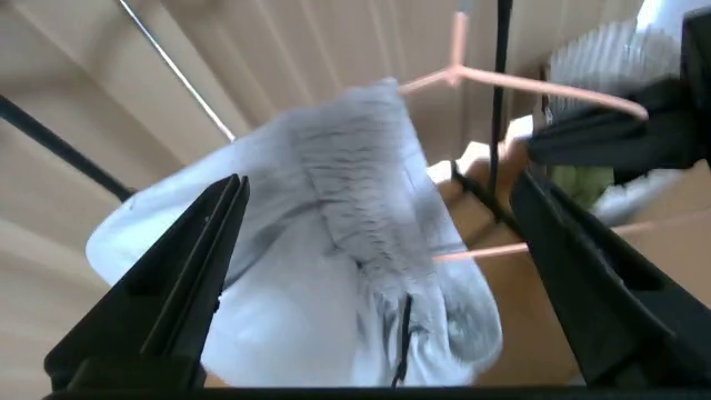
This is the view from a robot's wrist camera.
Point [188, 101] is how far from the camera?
0.660 m.
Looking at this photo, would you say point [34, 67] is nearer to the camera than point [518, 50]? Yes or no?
Yes.
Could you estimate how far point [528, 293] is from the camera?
1.113 m.
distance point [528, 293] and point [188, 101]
1.058 m.
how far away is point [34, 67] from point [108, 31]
0.120 m.
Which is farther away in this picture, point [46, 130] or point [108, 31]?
Point [108, 31].
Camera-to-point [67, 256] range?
0.753 m.
